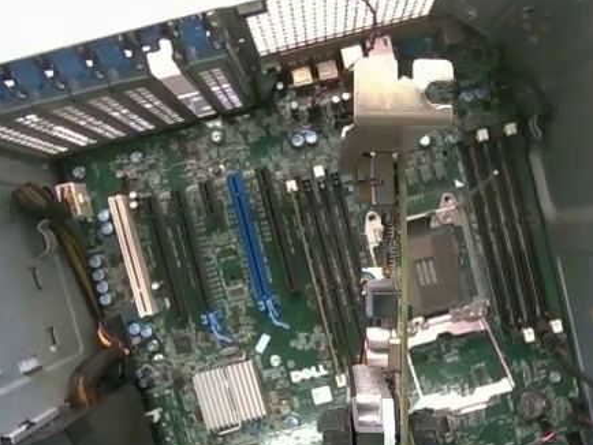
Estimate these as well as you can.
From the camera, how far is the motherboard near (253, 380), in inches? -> ~14.8 inches
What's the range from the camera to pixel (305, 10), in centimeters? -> ~30.1 centimeters
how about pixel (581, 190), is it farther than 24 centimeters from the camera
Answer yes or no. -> yes
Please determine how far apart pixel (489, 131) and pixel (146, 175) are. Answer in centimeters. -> ~24.3 centimeters
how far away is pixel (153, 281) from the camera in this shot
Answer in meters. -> ~0.389 meters
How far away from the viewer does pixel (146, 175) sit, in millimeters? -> ~394 millimeters
